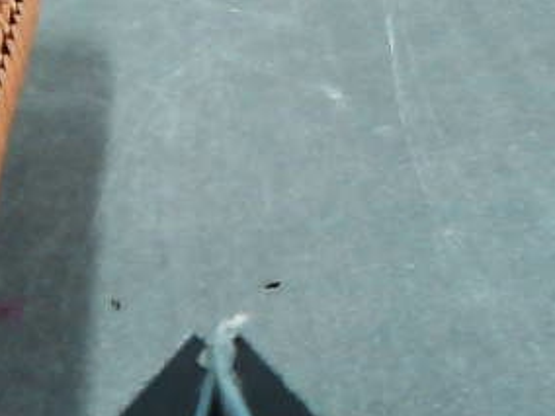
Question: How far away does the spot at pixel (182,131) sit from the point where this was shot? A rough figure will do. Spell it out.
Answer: fourteen inches

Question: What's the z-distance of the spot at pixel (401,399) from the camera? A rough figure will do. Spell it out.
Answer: ten inches

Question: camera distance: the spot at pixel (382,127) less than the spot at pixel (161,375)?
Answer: nope

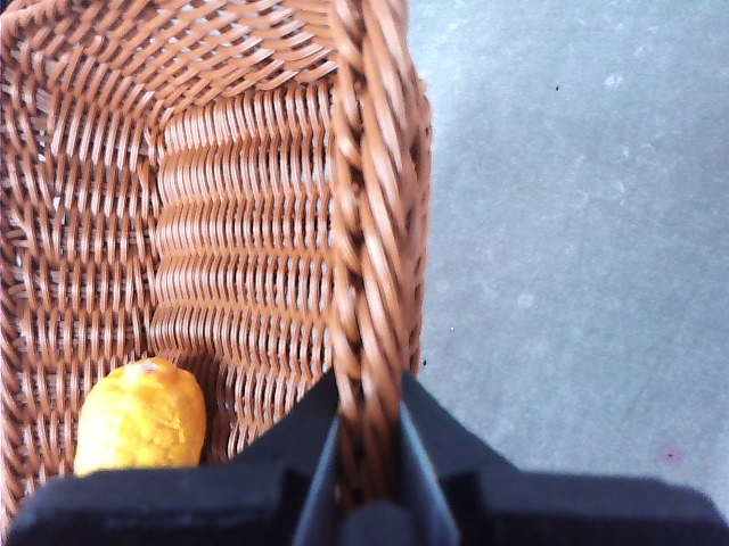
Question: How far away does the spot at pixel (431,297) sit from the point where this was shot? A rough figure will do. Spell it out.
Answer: fifteen inches

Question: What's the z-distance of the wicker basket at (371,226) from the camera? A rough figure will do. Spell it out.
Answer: four inches

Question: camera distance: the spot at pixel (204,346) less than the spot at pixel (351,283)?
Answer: nope

